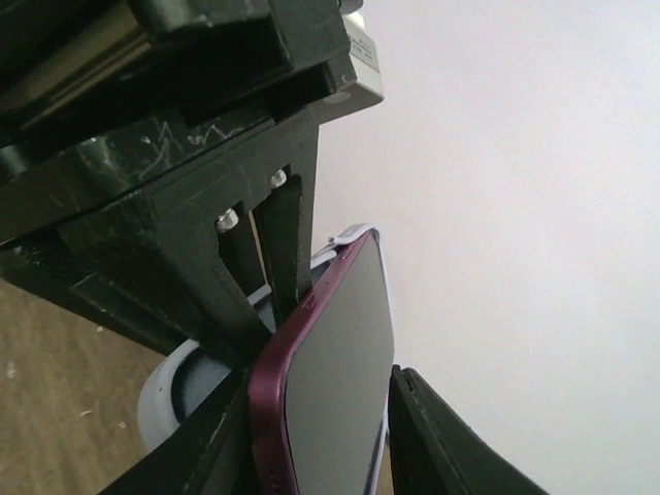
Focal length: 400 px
The surface at <161, 289> appears at a camera distance of 7.0 cm.
The surface at <281, 311> appears at a camera distance of 11.4 cm.
The surface at <517, 339> appears at a camera distance of 41.8 cm.
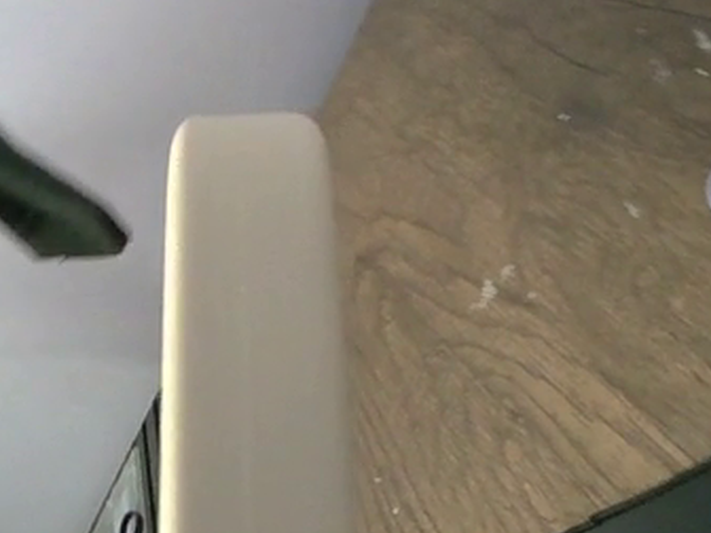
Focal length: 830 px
The surface at <354, 45> appears at a camera distance of 68.6 cm.
The surface at <159, 123> appears at a camera distance of 73.7 cm.
The surface at <271, 254> appears at a camera distance of 7.9 cm.
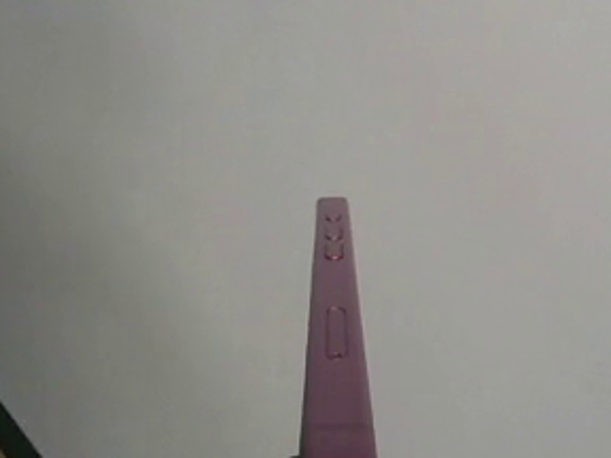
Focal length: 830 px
The surface at <467, 401> appears at a camera distance of 42.0 cm.
The surface at <130, 372> appears at a camera distance of 47.0 cm.
The surface at <484, 295> appears at a camera distance of 40.8 cm.
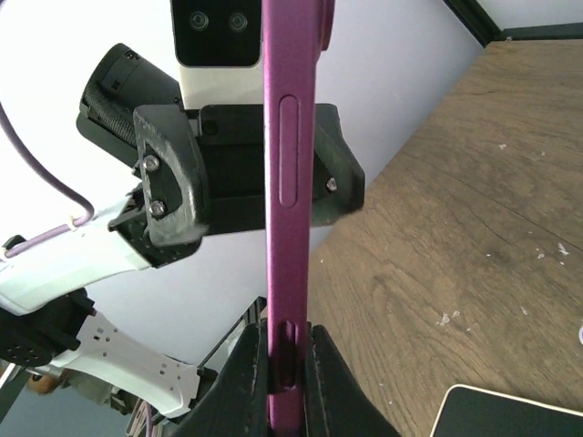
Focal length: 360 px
The surface at <81, 259> appears at a camera distance of 32.1 cm.
The surface at <91, 119> appears at a camera distance of 24.1 cm.
The surface at <104, 48> appears at a camera distance of 58.0 cm.
